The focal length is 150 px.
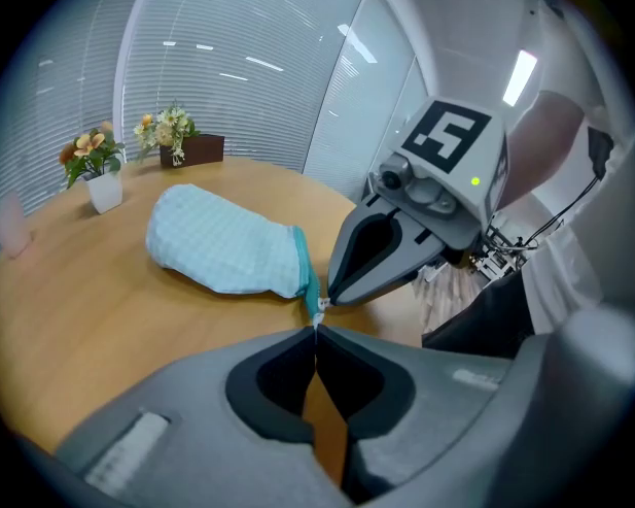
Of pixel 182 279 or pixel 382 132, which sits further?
pixel 382 132

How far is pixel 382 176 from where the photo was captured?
0.120m

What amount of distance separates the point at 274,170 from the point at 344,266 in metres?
0.610

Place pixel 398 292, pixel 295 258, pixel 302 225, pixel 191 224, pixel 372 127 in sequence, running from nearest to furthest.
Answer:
1. pixel 191 224
2. pixel 295 258
3. pixel 398 292
4. pixel 302 225
5. pixel 372 127

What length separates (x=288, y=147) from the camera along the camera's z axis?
0.936 m

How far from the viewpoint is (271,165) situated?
66.1 centimetres

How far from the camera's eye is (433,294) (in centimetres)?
148.2

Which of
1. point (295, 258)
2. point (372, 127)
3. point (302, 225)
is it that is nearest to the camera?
point (295, 258)

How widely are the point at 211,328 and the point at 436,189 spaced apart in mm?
218

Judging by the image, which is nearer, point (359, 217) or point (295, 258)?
point (359, 217)

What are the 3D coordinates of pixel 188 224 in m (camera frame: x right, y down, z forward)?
(-0.130, -0.030, 0.130)

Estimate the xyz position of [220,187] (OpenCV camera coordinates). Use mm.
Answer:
(-239, -164, 330)

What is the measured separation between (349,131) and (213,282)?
159.3 cm

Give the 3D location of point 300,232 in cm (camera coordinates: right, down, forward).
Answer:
(-2.6, -3.3, 23.1)

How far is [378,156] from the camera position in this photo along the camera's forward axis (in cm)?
168.4

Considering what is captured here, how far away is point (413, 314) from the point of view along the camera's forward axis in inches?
8.15

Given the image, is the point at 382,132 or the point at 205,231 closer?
the point at 205,231

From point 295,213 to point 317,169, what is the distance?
3.669ft

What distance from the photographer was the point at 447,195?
89mm

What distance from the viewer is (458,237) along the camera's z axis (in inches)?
3.36

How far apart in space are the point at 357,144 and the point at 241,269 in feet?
5.686

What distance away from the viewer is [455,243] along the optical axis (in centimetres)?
8.6

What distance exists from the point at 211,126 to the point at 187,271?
870 millimetres
